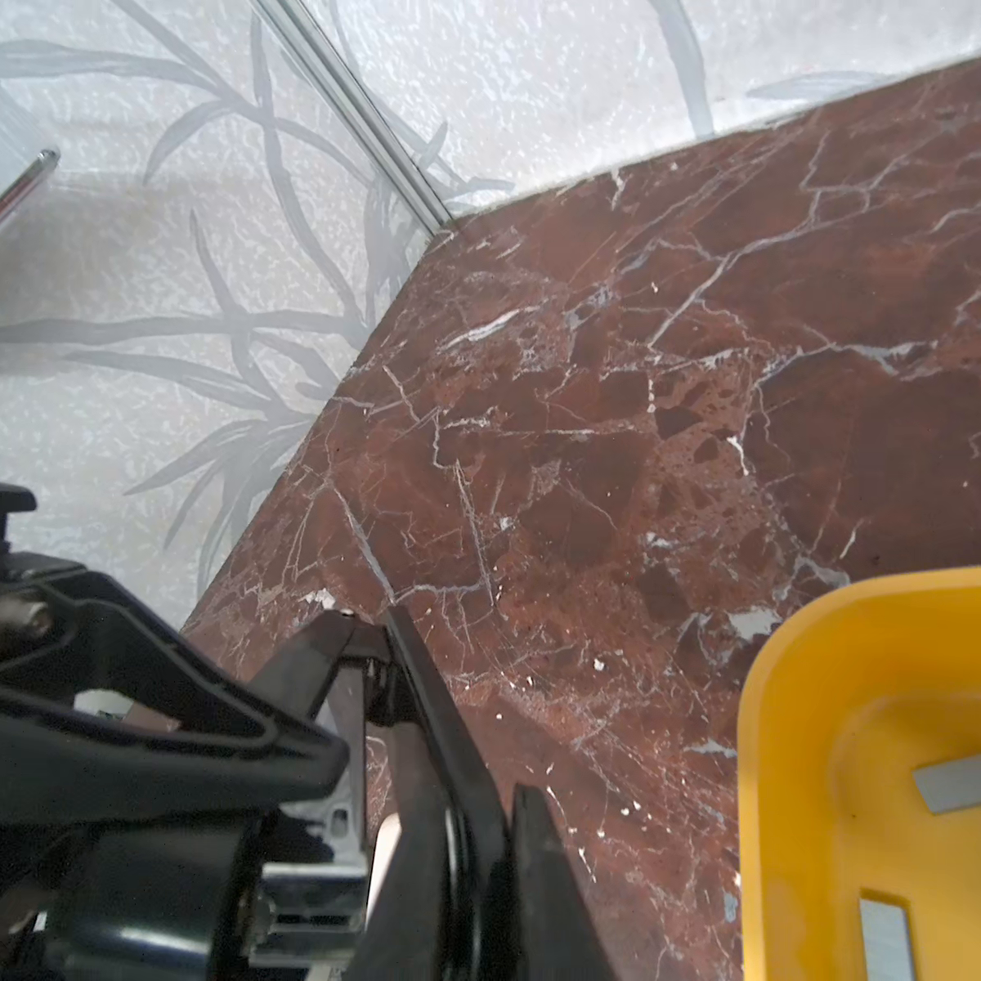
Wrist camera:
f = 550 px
If the gripper moves 0.05 metres in the direction it points, is it still short of the yellow tray seen at (920, 669), or not?
Yes

Which way to the yellow tray seen at (920, 669) from the tool tip, left or right?
I'd say right.

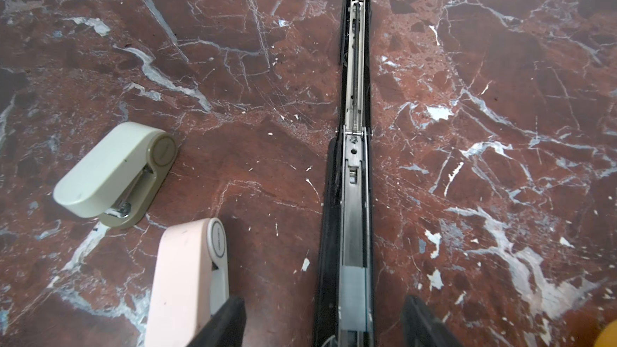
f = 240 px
If the gripper moves 0.13 metres in the direction it points, is it still short of the beige stapler seen at (110, 186), or not?
No

Which way to the beige stapler seen at (110, 186) from the tool tip, left or right?
I'd say left.

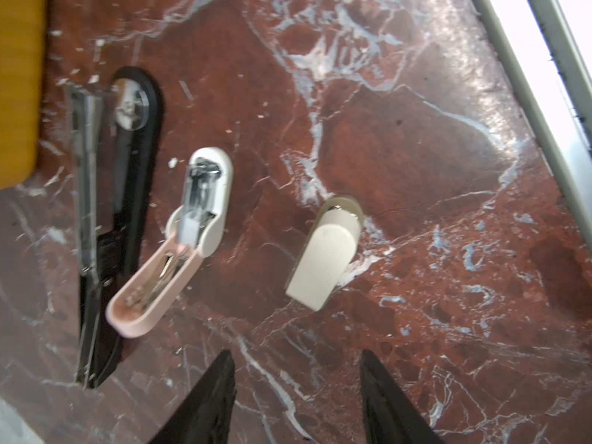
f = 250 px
If the gripper moves 0.27 metres in the direction it points, is it still short of the smooth yellow plastic tray seen at (6, 90), or not?
No

Which way to the smooth yellow plastic tray seen at (6, 90) from the tool tip, left or right?
I'd say left.

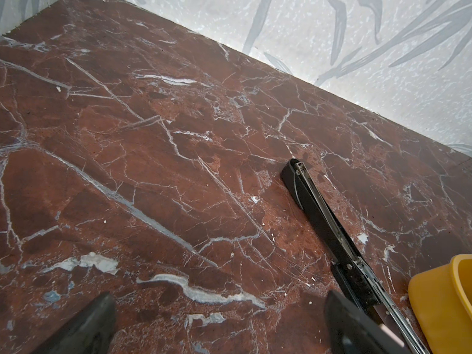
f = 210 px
If the gripper moves 0.33 metres in the direction it points, is it still short of the yellow tray seen at (469, 282), or not?
No

Which way to the yellow tray seen at (469, 282) from the tool tip, left or right?
I'd say right.

